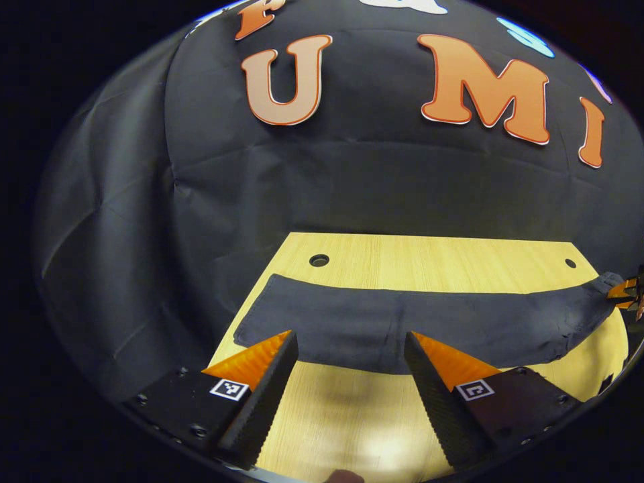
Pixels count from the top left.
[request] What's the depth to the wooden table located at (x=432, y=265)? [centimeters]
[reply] 50.5 cm
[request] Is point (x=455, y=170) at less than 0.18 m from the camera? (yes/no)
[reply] no
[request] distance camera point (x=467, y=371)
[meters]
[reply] 0.070 m
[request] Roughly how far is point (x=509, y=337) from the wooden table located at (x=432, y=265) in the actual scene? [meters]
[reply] 0.295 m
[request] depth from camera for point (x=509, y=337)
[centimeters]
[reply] 25.9 cm
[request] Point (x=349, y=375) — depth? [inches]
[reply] 11.9 in
